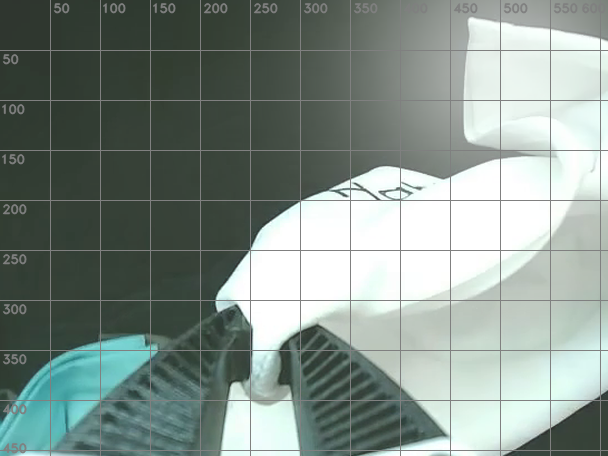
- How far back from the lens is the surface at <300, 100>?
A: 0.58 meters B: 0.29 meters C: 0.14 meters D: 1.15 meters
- B
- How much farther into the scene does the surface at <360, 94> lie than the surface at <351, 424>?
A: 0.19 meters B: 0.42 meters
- A
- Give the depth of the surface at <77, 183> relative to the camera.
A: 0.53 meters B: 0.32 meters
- B
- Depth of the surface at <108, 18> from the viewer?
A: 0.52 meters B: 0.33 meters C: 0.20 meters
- B
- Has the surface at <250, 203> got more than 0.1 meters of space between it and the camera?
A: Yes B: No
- A
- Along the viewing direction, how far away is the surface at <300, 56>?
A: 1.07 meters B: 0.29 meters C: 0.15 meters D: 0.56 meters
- B
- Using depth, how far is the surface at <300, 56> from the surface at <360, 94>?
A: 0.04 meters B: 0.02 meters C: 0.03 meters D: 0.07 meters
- A
